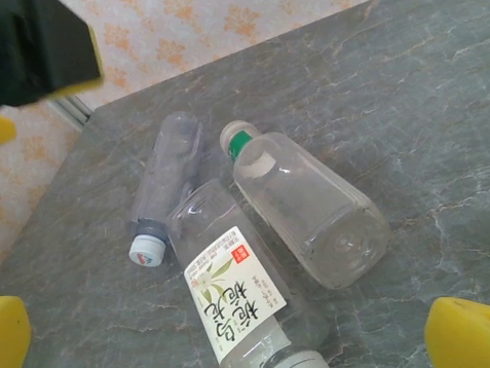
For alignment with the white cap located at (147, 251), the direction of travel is left.
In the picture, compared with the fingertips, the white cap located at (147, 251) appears higher.
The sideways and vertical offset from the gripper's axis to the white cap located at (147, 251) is 7.3 centimetres to the left and 16.1 centimetres down.
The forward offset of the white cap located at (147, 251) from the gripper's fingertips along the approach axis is 23.0 centimetres.
